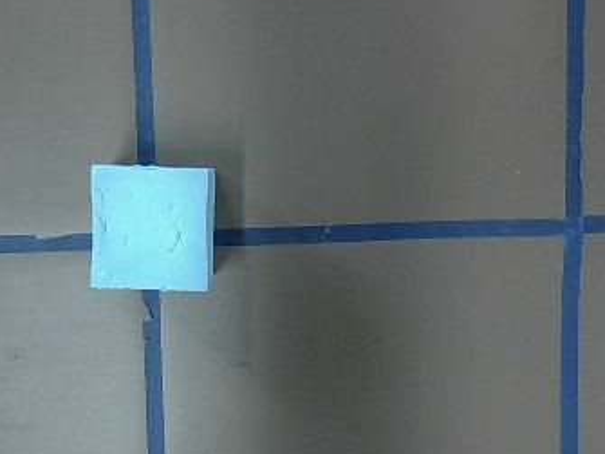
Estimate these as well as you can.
Input: distance from camera to point (306, 324) (meters)?
Output: That's 0.480 m.
Input: Would you say point (154, 176) is behind point (580, 400), depth-wise, from the camera's view?
Output: no
Input: Please tell me the depth of point (371, 152) as seen from the camera. (Unit: meters)
Output: 0.474 m or so.
Input: Can you tell how far point (26, 44) is from the camera (meters)?
Output: I'd estimate 0.456 m.
Input: Guess how far point (519, 60) is from the lens. (Unit: meters)
Output: That's 0.475 m.
Input: Work out how far point (241, 31) is from the camera's viewpoint. (Unit: meters)
Output: It's roughly 0.463 m from the lens.
Input: What's the as-the-crow-flies distance from point (154, 176) to point (580, 400) (meters)?
Output: I get 0.278 m.
